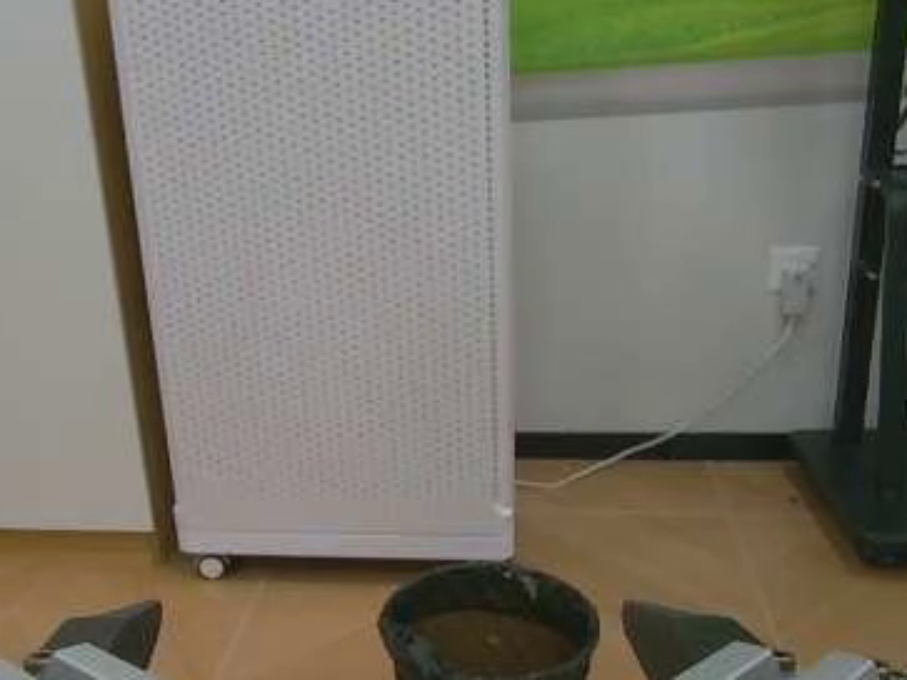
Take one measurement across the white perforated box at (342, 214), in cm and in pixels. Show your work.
Physical span ≈ 54.8 cm
Opposite edges: (139, 221), (509, 210)
Span in pixels = sqrt((509 - 139)^2 + (221 - 210)^2) = 370 px
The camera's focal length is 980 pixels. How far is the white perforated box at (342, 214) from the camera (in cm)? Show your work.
Depth = focal length * physical span / span in pixels = 980 * 54.8 / 370 = 145.1 cm
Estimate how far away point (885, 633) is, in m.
1.416
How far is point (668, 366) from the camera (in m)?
1.947
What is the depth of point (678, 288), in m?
1.890
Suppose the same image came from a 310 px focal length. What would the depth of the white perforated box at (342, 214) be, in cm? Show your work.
Depth = focal length * physical span / span in pixels = 310 * 54.8 / 370 = 45.9 cm
